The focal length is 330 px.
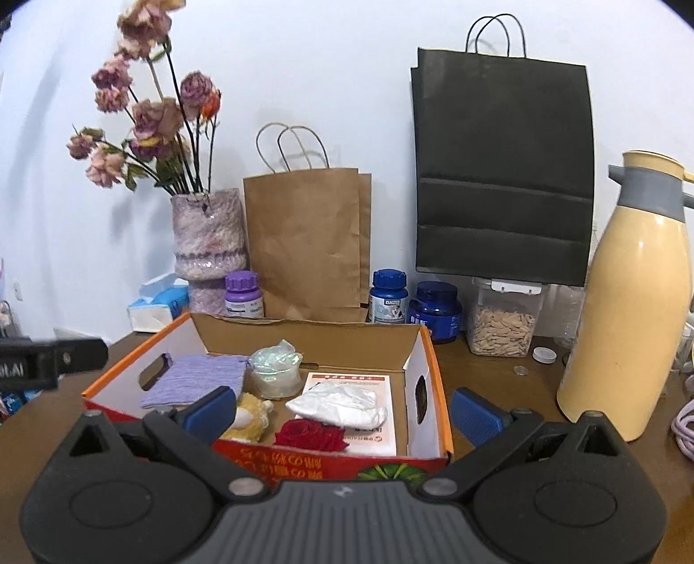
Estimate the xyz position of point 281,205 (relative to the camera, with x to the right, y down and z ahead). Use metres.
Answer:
(-0.104, -0.123, 0.511)

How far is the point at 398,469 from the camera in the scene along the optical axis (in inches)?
7.59

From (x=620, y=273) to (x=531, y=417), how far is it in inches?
10.98

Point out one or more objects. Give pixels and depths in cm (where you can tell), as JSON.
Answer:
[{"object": "box", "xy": [426, 373]}, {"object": "cup", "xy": [276, 374], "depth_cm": 34.3}]

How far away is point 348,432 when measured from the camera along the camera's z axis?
26.9cm

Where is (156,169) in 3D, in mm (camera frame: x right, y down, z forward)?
(-329, -204, 483)

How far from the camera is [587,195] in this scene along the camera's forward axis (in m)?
0.350

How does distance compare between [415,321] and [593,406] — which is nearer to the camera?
[593,406]

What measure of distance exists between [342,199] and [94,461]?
47.2 centimetres

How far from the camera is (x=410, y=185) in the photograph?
525 mm

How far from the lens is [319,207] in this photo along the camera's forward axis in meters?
0.491

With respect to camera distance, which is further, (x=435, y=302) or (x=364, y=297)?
(x=364, y=297)

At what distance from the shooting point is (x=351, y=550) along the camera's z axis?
37 mm

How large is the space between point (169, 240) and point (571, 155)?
2.517 feet

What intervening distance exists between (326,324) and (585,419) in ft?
1.167

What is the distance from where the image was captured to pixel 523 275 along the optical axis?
404mm

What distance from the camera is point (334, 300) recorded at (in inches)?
20.35

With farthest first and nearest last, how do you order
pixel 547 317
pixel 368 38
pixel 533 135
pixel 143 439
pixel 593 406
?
pixel 547 317
pixel 368 38
pixel 533 135
pixel 593 406
pixel 143 439
